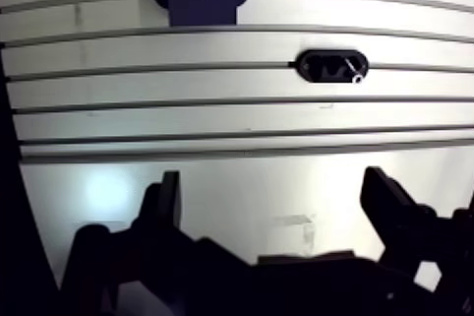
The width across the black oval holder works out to 5 centimeters.
